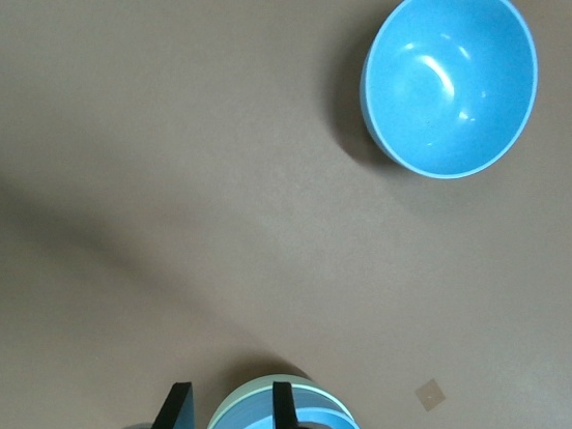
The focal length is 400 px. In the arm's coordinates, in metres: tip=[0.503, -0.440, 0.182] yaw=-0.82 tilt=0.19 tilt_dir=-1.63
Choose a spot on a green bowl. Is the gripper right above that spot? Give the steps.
Green bowl: pixel (234, 409)
Spot straight below the gripper: (216, 276)
Offset right in the picture ~ 0.007 m
Offset up in the picture ~ -0.090 m
Picture right, in the arm's axes = (cos(yaw), sin(yaw)) = (cos(-0.82), sin(-0.82)) = (0.682, -0.731)
Picture up, in the arm's axes = (-sin(yaw), cos(yaw)) = (0.731, 0.682)
Move = offset right * picture right + offset up * picture up = 0.007 * (0.682, -0.731) + (-0.090) * (0.731, 0.682) = (-0.061, -0.066) m
Goal = tip + move = (0.503, -0.440) + (-0.061, -0.066) = (0.442, -0.506) m
Distance to move = sqrt((-0.061)**2 + (-0.066)**2) = 0.090 m
Lined up (within 0.02 m)? 0.090 >= 0.02, so no
